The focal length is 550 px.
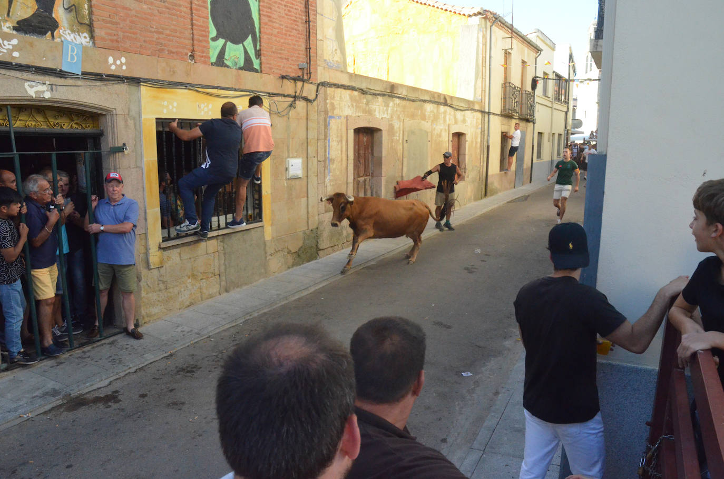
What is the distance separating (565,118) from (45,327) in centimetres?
3540

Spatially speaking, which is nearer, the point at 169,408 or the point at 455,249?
the point at 169,408

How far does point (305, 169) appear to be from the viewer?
10.4 meters

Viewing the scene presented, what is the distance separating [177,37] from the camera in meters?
7.54

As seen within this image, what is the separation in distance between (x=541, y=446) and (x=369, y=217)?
7298 mm

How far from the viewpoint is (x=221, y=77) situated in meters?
8.27

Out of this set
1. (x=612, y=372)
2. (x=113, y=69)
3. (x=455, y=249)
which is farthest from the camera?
(x=455, y=249)

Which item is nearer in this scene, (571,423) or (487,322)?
(571,423)

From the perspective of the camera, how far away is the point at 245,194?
346 inches

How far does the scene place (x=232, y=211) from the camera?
363 inches

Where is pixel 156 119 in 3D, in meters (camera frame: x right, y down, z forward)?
(-2.77, -1.62, 7.37)

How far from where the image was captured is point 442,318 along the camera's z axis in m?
7.51

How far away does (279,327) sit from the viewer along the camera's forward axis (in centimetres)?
137

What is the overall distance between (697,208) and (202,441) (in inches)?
156

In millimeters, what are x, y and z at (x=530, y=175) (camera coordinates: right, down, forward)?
(8433, -3233, 27422)

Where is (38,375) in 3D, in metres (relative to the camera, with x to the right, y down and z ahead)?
(-3.35, 1.40, 5.66)

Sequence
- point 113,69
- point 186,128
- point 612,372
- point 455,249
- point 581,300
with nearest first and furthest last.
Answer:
point 581,300 < point 612,372 < point 113,69 < point 186,128 < point 455,249

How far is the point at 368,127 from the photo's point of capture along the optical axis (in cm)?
1288

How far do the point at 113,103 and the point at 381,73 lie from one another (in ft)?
48.1

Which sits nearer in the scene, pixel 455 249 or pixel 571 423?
pixel 571 423

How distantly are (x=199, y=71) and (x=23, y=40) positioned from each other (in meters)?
2.52

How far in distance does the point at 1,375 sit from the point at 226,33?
18.3 feet

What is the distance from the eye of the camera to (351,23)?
782 inches
